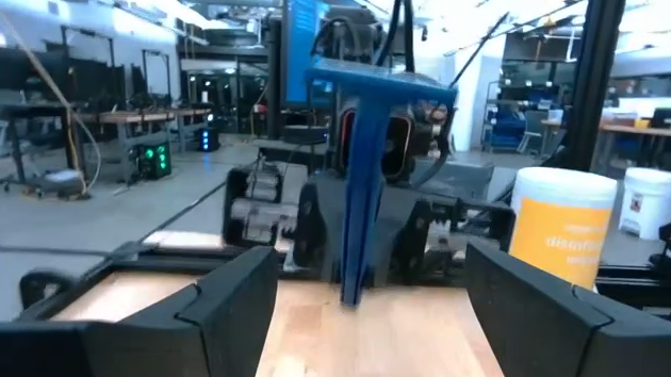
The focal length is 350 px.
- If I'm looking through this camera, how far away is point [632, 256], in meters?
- About 2.69 metres
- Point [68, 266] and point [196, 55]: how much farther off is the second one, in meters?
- About 3.40 metres
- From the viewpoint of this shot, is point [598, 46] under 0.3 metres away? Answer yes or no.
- No
